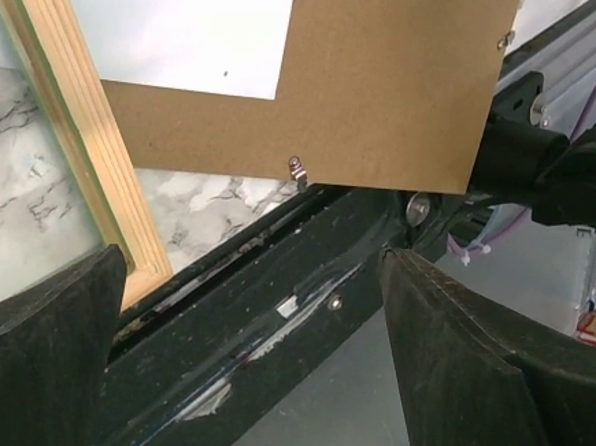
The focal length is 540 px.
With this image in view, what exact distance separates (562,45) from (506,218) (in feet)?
0.568

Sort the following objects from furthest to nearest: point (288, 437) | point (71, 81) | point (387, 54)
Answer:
point (288, 437), point (387, 54), point (71, 81)

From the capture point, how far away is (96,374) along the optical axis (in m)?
0.126

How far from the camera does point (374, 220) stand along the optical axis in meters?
0.392

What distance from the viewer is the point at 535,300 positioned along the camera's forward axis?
0.699m

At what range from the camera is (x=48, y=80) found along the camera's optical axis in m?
0.189

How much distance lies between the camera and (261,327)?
348 mm

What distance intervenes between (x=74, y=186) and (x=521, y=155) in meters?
0.316

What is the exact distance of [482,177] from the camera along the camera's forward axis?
0.424 metres

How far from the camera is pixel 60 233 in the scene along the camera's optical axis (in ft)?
0.750

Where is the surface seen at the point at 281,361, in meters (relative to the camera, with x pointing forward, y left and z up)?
(0.371, 0.011, -0.094)

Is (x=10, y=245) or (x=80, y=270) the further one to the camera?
(x=10, y=245)

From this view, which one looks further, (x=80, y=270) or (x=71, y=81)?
(x=71, y=81)

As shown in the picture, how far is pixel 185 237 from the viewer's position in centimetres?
27.8

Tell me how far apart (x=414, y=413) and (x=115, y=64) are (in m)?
0.176

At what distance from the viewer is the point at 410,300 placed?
4.76 inches

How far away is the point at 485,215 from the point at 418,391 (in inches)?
16.37

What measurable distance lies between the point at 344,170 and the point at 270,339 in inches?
4.73

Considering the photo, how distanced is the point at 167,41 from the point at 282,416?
28.1 centimetres

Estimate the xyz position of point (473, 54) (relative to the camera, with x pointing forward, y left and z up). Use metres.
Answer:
(0.383, -0.126, 0.122)

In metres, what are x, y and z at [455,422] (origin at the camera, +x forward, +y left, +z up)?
(0.094, -0.027, -0.034)

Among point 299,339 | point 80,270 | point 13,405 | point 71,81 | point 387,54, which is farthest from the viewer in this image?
point 299,339

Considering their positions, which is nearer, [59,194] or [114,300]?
[114,300]
